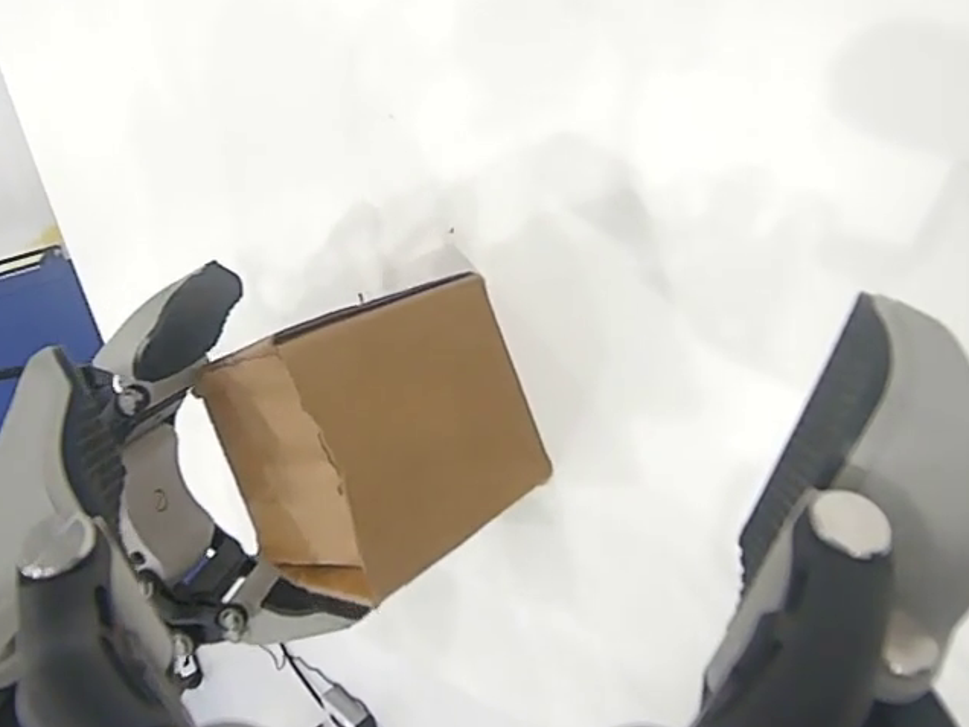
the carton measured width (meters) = 0.106
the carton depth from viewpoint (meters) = 0.229
